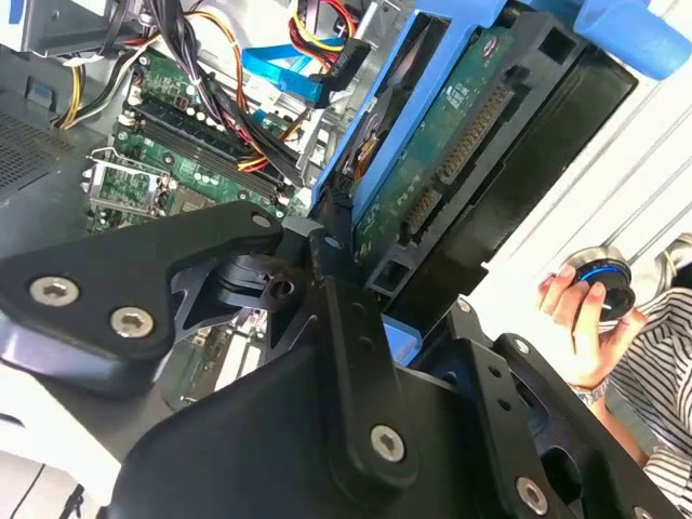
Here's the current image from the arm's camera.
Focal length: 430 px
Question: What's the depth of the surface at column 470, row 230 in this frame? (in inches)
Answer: 4.0 inches

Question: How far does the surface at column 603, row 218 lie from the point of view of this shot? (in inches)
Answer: 17.3 inches

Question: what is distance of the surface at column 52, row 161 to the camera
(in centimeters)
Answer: 33.4 centimeters

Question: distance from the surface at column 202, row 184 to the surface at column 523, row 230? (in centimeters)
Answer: 32.8 centimeters

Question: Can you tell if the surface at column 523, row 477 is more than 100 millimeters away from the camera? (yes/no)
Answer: No

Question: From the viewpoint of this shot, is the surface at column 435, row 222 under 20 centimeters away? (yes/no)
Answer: Yes

